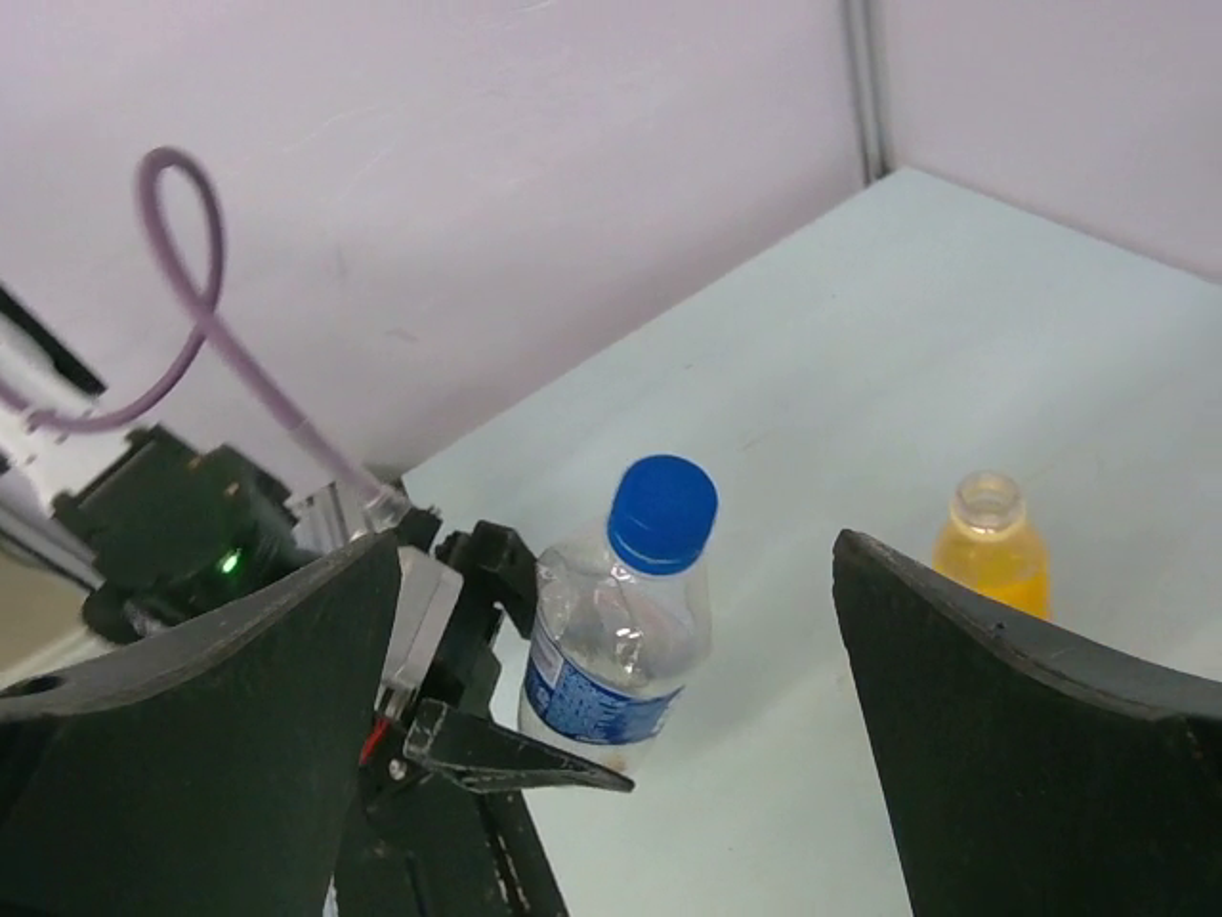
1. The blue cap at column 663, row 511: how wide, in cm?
Something like 2.8 cm.
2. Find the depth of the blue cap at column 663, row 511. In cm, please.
Close to 20.9 cm.
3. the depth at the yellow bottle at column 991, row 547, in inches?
The yellow bottle at column 991, row 547 sits about 12.9 in away.
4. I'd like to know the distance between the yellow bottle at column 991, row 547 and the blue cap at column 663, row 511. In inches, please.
My estimate is 7.7 in.
